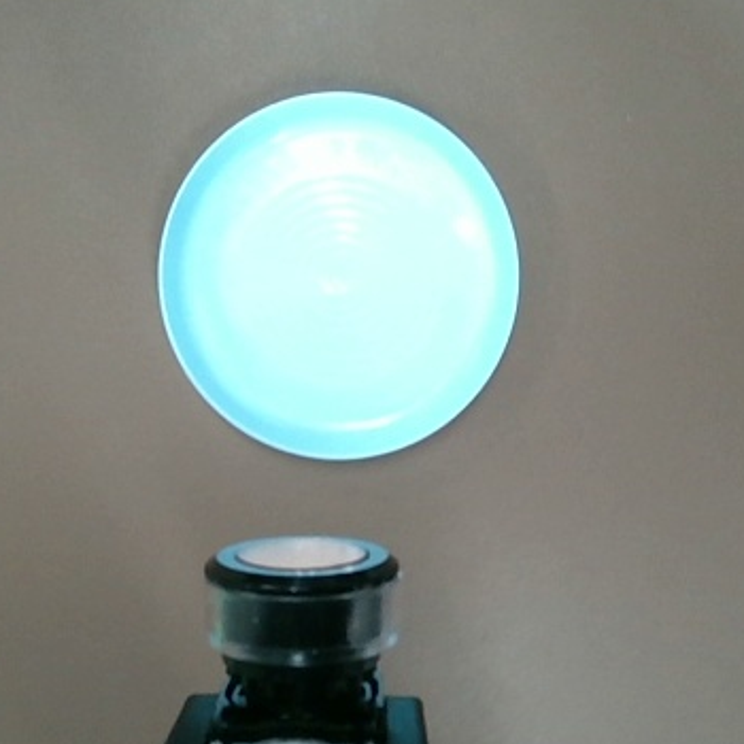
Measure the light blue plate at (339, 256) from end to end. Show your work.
Actual size ≈ 18.5 cm
Opposite edges: (339, 94), (339, 458)
Size in pixels = 458 - 94 = 364 px
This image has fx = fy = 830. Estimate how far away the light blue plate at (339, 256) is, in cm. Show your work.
Distance from the camera = focal length · actual size / size in pixels = 830 · 18.5 / 364 = 42.2 cm
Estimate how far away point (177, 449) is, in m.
0.46
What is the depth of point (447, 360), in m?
0.44
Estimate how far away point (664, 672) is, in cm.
48.6
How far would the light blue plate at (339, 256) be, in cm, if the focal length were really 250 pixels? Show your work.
Distance from the camera = focal length · actual size / size in pixels = 250 · 18.5 / 364 = 12.7 cm
